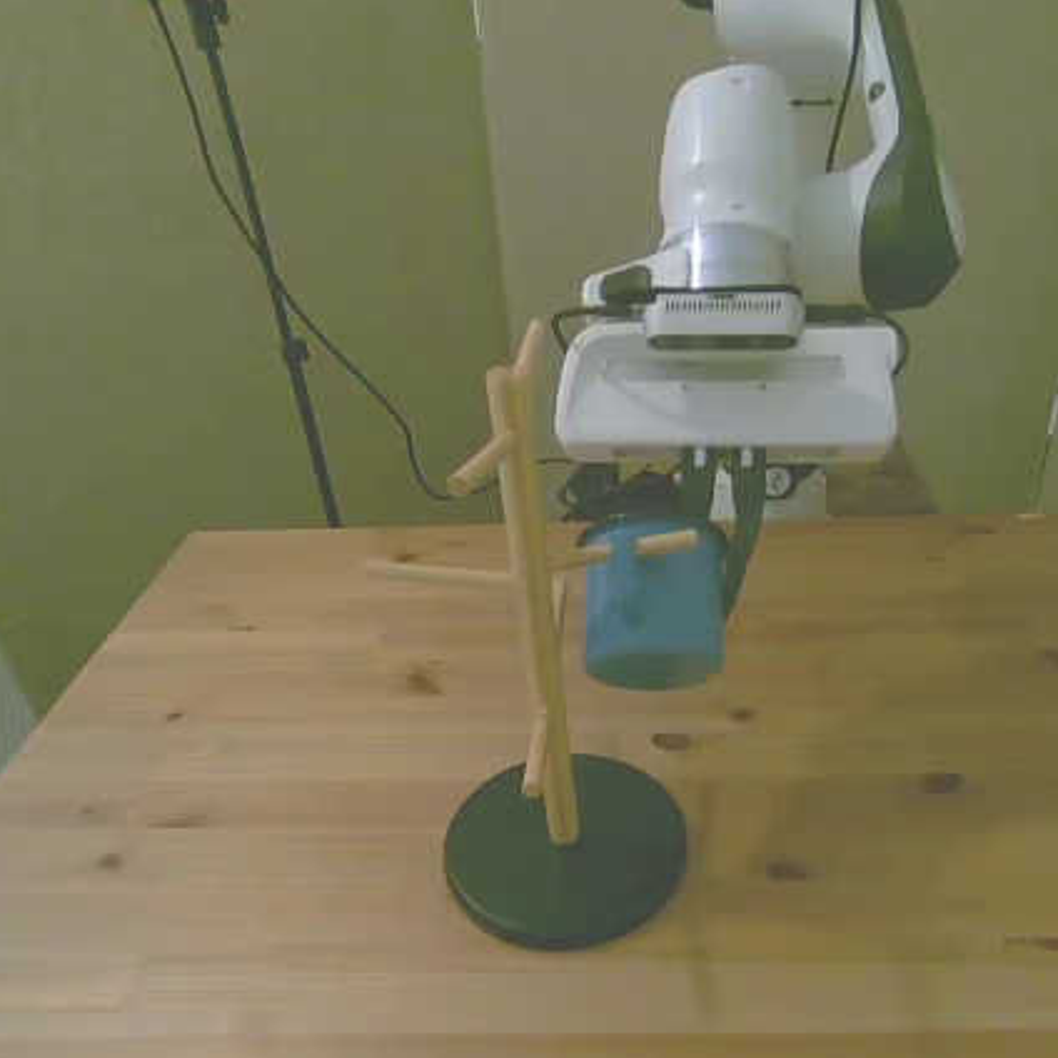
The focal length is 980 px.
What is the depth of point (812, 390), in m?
0.567
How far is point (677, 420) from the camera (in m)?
0.571
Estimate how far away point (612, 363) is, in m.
0.587
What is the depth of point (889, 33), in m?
0.667
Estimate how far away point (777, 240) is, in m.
0.573
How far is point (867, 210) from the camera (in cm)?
62.1
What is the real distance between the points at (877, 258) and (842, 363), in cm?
10.3
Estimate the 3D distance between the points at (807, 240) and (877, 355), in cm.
12.0
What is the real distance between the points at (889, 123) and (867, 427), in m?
0.237
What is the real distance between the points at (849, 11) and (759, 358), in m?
0.294
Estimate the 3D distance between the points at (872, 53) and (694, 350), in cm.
27.1
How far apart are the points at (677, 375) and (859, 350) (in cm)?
10.6
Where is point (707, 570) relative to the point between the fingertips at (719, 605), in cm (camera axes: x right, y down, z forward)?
-0.8, -2.0, -0.6
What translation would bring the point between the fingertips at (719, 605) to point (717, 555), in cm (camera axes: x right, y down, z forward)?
-0.2, -2.8, -0.5
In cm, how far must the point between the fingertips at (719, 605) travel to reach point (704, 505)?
5.8
